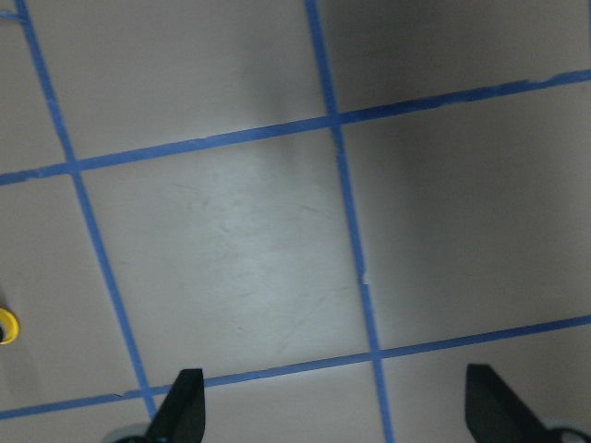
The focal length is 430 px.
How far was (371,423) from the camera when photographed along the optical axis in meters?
0.42

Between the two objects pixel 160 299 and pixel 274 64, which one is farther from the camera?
pixel 160 299

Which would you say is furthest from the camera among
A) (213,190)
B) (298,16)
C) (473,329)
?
(473,329)

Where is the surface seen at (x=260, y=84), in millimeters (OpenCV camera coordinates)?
(-31, -115, 356)

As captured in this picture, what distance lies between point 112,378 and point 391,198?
12.42 inches

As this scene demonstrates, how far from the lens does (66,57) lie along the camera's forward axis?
35.1 cm

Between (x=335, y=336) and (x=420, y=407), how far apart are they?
11.4 centimetres

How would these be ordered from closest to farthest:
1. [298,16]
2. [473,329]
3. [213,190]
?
[298,16]
[213,190]
[473,329]

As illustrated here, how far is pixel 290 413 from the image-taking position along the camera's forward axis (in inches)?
16.58

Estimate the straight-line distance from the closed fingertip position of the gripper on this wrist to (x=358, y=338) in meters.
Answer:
0.25

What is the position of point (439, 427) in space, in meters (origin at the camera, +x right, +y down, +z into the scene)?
(0.140, 0.203, 0.424)

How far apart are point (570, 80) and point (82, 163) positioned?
418mm

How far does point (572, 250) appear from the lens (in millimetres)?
386

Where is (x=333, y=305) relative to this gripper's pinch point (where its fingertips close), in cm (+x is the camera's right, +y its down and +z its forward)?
(2.1, 1.8, 23.7)

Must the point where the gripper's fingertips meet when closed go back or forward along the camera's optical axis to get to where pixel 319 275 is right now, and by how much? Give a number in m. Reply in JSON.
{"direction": "forward", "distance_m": 0.231}

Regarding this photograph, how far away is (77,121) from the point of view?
36.2 cm

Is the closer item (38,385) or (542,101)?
(542,101)

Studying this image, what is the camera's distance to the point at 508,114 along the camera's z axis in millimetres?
361

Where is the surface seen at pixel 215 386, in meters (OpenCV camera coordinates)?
(-0.080, 0.158, 0.415)

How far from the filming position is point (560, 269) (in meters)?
0.39

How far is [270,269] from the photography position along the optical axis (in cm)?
39.0

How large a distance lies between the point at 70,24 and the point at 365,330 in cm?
36.5

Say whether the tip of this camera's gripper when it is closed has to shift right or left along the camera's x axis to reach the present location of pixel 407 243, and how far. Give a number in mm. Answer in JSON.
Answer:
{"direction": "right", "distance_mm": 86}

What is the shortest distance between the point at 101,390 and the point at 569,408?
0.46 m

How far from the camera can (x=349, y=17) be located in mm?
345

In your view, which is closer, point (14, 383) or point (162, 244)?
point (162, 244)

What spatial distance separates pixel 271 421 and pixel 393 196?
25.0 cm
